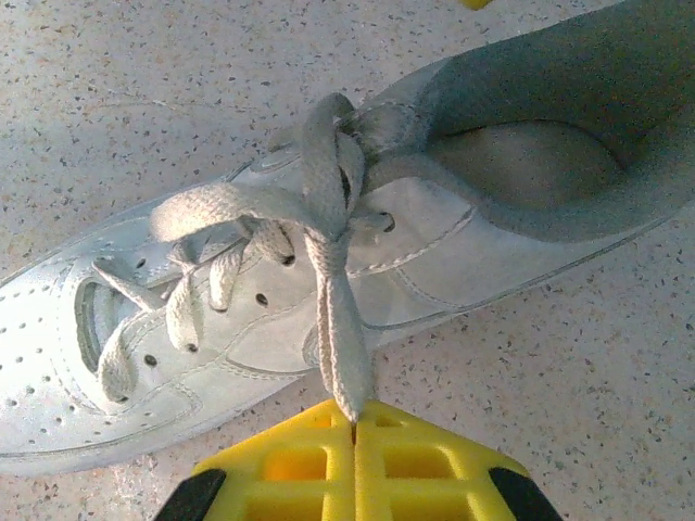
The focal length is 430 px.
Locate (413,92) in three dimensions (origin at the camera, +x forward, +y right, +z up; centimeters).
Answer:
(11.0, 1.7, 4.5)

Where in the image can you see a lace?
(329,304)

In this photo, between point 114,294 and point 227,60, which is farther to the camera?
point 227,60

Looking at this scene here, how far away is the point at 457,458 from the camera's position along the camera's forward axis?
0.066 m

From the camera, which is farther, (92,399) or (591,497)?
(591,497)

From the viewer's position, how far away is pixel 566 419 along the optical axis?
185 mm

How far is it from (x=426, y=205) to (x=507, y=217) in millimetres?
22

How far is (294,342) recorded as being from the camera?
12.6 centimetres

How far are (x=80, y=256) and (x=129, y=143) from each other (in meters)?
0.103

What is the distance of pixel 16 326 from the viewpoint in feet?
0.433

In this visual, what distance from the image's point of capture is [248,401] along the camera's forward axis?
14.3 cm

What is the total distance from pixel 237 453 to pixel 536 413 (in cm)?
15.8

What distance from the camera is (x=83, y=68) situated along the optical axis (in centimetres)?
23.0

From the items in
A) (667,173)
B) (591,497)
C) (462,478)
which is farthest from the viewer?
(591,497)

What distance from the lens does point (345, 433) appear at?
0.075 metres

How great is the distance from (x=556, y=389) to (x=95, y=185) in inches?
9.50

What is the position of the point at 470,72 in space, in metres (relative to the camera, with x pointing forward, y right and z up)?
(0.127, 0.037, 0.058)

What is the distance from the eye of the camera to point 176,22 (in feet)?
0.783
